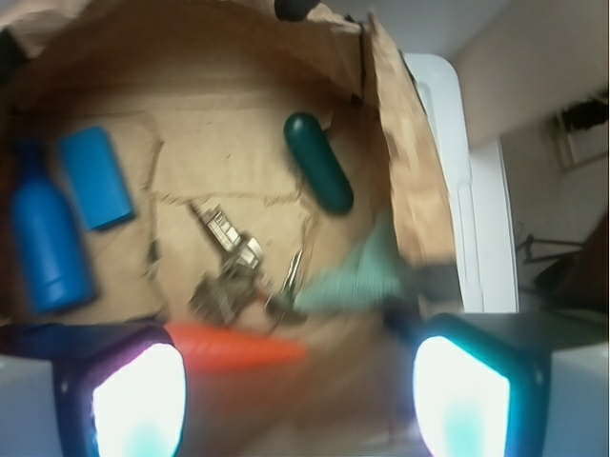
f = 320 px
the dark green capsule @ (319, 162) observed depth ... 0.205 metres.
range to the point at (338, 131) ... 0.222 metres.
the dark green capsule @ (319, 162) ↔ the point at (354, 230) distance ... 0.055 metres.
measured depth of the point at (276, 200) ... 0.222 metres.
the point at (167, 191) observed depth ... 0.212 metres.
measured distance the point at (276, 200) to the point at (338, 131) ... 0.066 metres.
